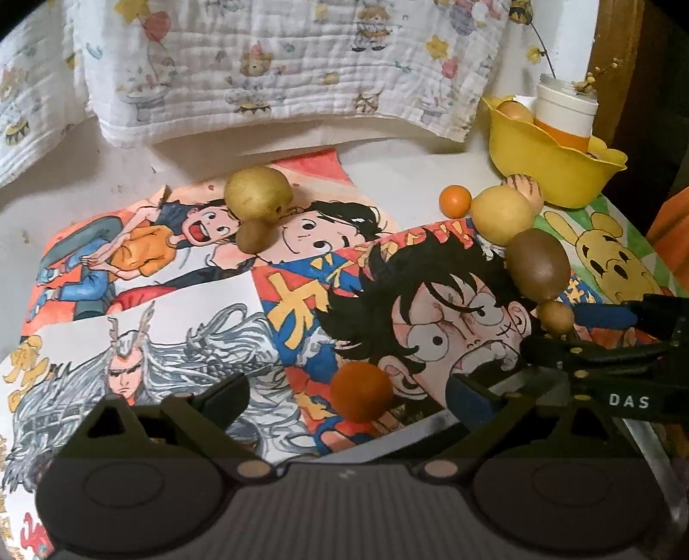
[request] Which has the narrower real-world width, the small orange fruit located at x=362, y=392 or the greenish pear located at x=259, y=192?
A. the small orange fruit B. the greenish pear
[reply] A.
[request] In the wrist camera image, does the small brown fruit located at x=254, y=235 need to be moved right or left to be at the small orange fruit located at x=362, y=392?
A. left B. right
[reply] B.
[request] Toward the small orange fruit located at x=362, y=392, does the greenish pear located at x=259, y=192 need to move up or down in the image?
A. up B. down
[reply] B.
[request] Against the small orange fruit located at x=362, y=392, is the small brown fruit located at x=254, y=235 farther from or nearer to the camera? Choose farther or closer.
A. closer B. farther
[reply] B.
